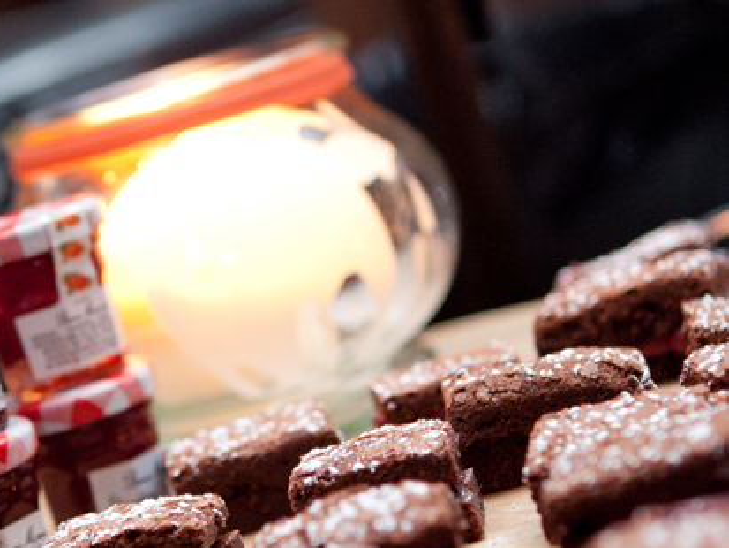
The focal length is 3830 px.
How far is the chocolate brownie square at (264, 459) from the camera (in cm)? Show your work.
Endpoints: (171, 491), (342, 437)
Physical span ≈ 4.3 cm
Span in pixels = √((342 - 171)² + (491 - 437)²) = 179 px
Depth = focal length · physical span / span in pixels = 3830 · 4.3 / 179 = 92.0 cm
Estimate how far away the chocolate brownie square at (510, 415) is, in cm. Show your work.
Endpoints: (457, 438), (649, 369)
Physical span ≈ 4.8 cm
Span in pixels = √((649 - 457)² + (438 - 369)²) = 204 px
Depth = focal length · physical span / span in pixels = 3830 · 4.8 / 204 = 90.1 cm
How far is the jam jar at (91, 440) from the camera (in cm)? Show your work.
Endpoints: (83, 383), (119, 503)
Physical span ≈ 3.0 cm
Span in pixels = √((119 - 83)² + (503 - 383)²) = 125 px
Depth = focal length · physical span / span in pixels = 3830 · 3.0 / 125 = 91.9 cm
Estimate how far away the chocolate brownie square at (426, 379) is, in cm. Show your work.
Endpoints: (370, 393), (517, 356)
Physical span ≈ 3.7 cm
Span in pixels = √((517 - 370)² + (393 - 356)²) = 152 px
Depth = focal length · physical span / span in pixels = 3830 · 3.7 / 152 = 93.2 cm
